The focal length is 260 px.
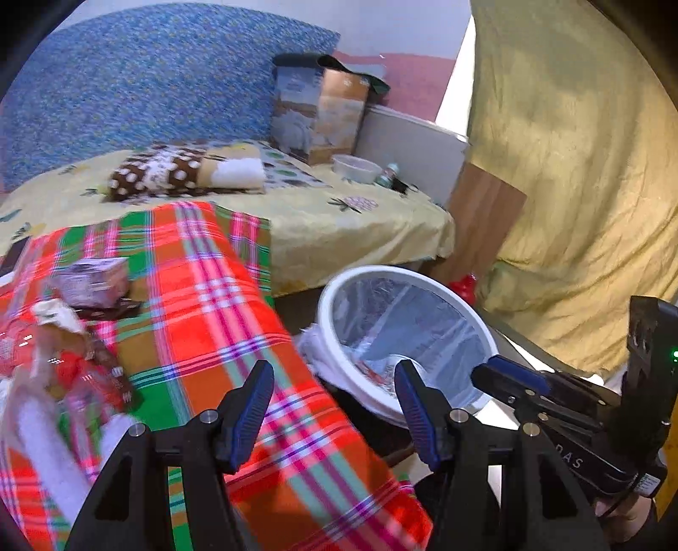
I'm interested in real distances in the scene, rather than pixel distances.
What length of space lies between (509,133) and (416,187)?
524 millimetres

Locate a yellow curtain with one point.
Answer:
(572,191)

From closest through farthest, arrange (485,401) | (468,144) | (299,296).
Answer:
(485,401) → (299,296) → (468,144)

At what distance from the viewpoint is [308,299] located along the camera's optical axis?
76.2 cm

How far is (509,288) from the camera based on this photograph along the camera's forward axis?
0.920 m

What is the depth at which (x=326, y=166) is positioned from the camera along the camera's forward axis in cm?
115.1

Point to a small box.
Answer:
(91, 282)

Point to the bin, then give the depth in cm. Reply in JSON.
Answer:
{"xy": [409, 274], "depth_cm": 38.9}

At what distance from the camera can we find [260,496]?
0.128 meters

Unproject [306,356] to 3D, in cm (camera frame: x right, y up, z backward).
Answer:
(-3.1, -6.0, -26.2)

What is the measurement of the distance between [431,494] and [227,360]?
0.829 feet

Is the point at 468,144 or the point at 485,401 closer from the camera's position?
the point at 485,401

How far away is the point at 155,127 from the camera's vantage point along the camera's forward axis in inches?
33.09

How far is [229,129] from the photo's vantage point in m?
1.107

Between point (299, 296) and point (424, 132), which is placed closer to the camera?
point (299, 296)

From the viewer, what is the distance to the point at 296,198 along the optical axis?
28.65 inches

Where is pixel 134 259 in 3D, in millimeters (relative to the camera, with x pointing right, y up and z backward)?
(-248, 47, -249)

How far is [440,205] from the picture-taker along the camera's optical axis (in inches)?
40.08

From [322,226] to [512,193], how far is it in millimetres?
745

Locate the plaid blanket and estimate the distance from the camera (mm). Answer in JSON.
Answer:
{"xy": [204, 305], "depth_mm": 232}

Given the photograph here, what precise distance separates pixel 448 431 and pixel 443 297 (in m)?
0.342
